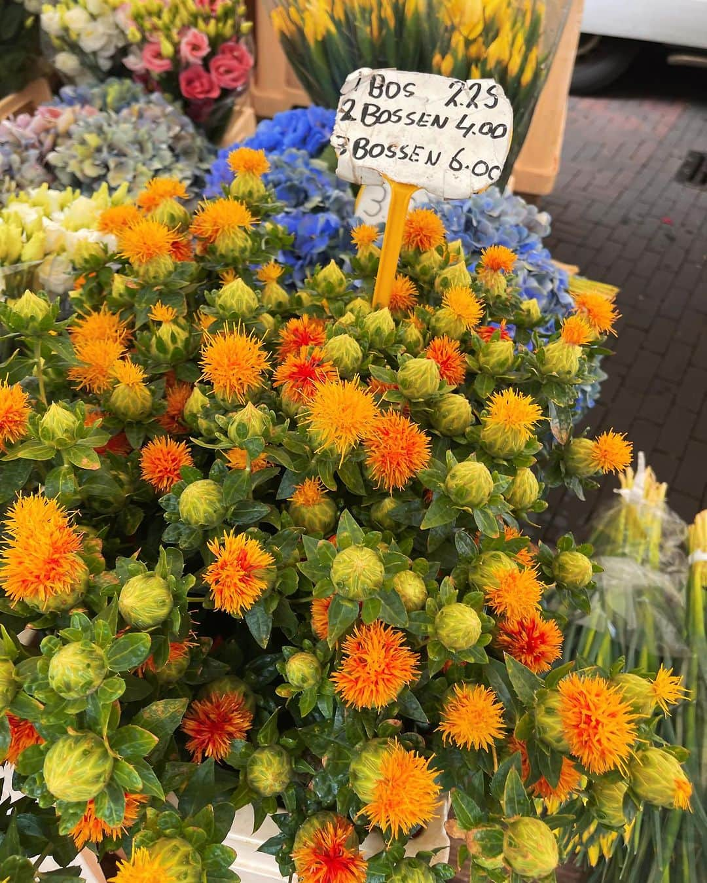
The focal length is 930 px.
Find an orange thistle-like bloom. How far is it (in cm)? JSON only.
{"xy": [596, 722], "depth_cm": 40.5}
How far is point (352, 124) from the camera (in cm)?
55.7
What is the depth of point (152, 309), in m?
0.550
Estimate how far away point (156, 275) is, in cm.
56.2
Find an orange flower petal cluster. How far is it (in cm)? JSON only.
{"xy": [374, 667], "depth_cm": 41.1}
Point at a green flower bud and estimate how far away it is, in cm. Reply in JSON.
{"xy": [78, 767], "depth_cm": 37.8}
